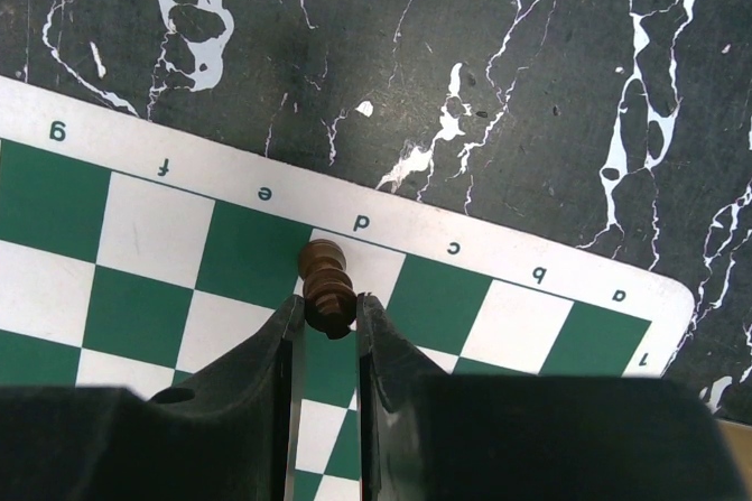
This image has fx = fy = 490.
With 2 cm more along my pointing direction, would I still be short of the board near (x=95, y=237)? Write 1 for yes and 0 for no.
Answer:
1
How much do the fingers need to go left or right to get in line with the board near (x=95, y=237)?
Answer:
left 0.087 m
